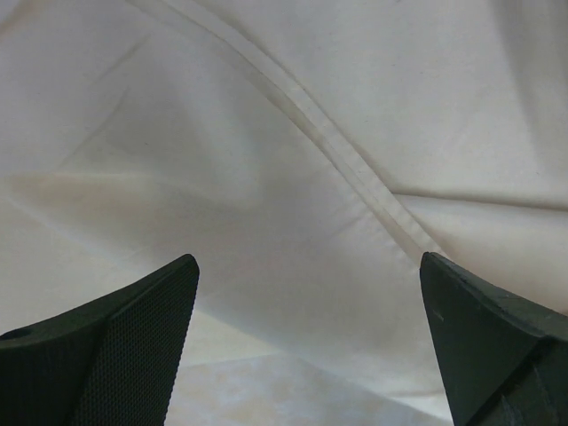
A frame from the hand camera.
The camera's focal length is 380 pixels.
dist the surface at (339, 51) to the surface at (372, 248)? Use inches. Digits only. 4.4
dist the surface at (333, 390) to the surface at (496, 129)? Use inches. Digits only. 8.4
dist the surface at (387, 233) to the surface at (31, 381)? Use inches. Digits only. 7.4
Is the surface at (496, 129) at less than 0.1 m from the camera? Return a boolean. false
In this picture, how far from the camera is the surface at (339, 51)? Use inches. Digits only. 7.2
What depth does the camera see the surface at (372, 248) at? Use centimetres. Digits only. 22.7
